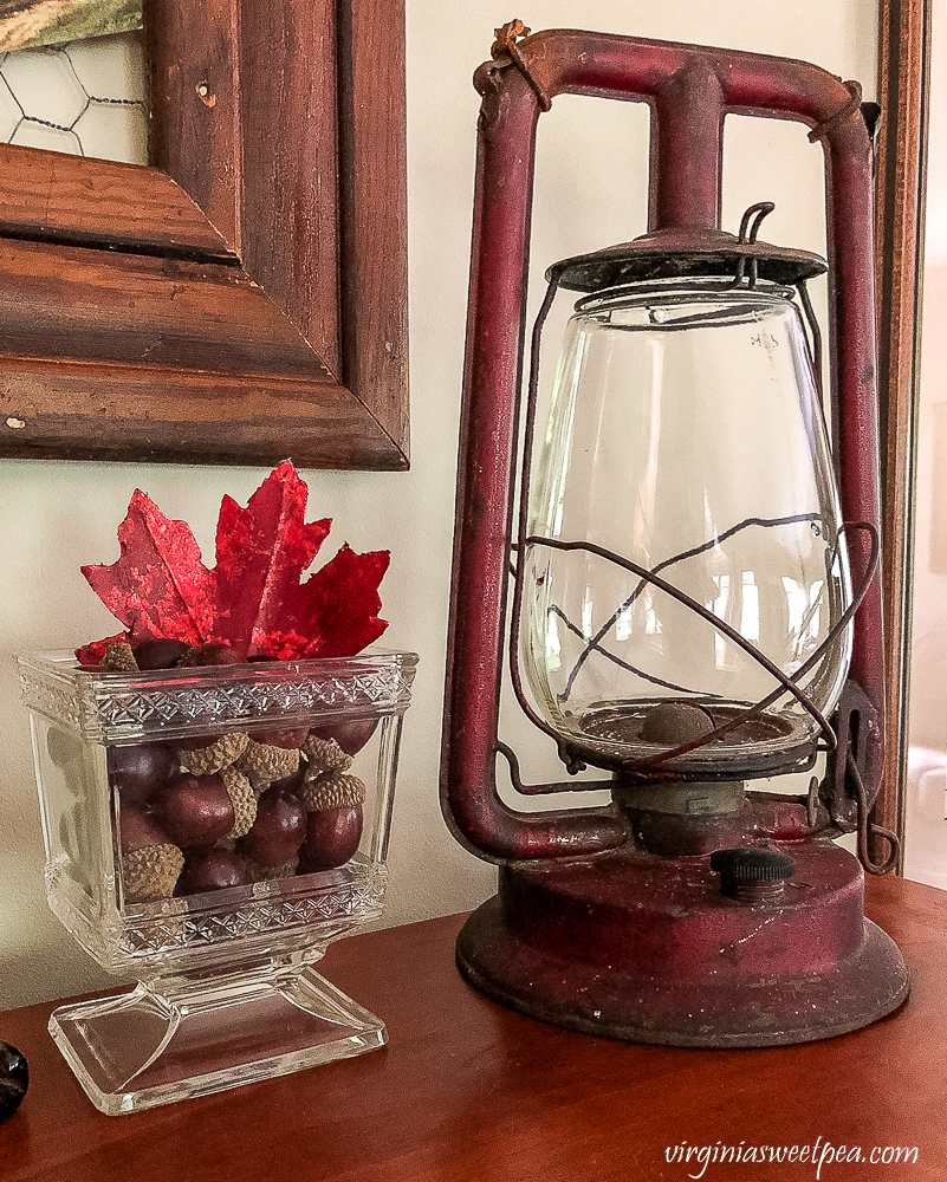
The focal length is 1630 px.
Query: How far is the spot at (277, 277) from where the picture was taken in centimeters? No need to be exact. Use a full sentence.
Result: From where the picture was taken, the spot at (277, 277) is about 61 cm away.
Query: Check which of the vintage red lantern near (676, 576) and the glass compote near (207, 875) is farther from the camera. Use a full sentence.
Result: Between the vintage red lantern near (676, 576) and the glass compote near (207, 875), the greater distance from the camera belongs to the vintage red lantern.
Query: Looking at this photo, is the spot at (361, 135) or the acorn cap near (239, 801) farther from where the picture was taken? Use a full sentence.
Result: Comparing the acorn cap near (239, 801) and the spot at (361, 135), the more distant object is the spot at (361, 135).
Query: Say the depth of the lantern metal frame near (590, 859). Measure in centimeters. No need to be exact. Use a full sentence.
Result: The depth of the lantern metal frame near (590, 859) is 58 cm.
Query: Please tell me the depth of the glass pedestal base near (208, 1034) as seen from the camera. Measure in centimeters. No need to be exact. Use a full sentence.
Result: The z-distance from the camera to the glass pedestal base near (208, 1034) is 52 cm.
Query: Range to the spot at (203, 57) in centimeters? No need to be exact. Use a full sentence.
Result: Seen from the camera, the spot at (203, 57) lies at a depth of 59 cm.
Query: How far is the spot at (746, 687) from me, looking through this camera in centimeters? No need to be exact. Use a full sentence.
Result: The z-distance from the camera to the spot at (746, 687) is 59 cm.
